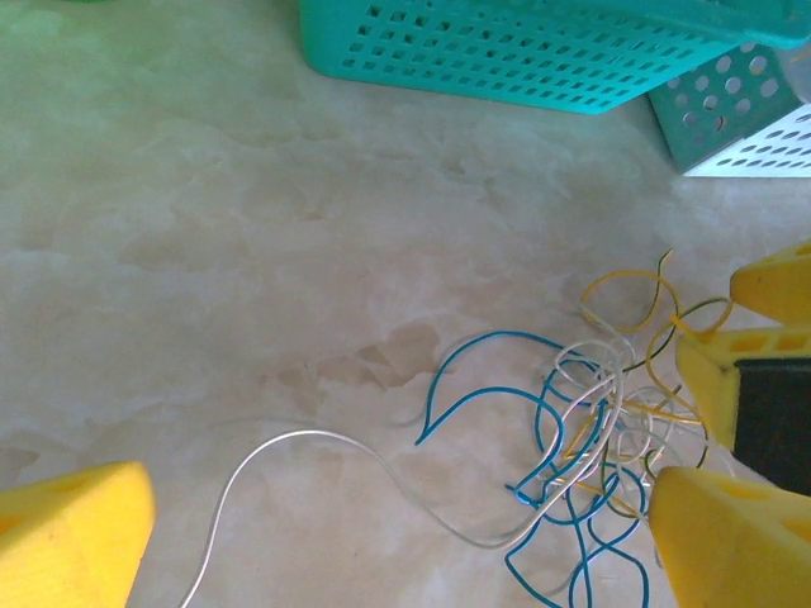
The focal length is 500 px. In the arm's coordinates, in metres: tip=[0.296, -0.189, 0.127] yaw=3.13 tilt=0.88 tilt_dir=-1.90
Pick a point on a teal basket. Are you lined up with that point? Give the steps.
Teal basket: at (573, 56)
Where the gripper would land if lowered vertically: (293, 494)
Offset right in the image: about 0.109 m
Offset up in the image: about 0.203 m
Image right, in the arm's axes = (cos(yaw), sin(yaw)) = (cos(3.13), sin(3.13)) = (-1.000, 0.012)
Image up, in the arm's axes = (-sin(yaw), cos(yaw)) = (-0.012, -1.000)
Move = offset right * image right + offset up * image up = 0.109 * (-1.000, 0.012) + 0.203 * (-0.012, -1.000) = (-0.111, -0.202) m
Goal = tip + move = (0.296, -0.189) + (-0.111, -0.202) = (0.185, -0.391) m
Distance to move = sqrt((-0.111)^2 + (-0.202)^2) = 0.230 m
Lined up (within 0.02 m)? 0.230 >= 0.02, so no
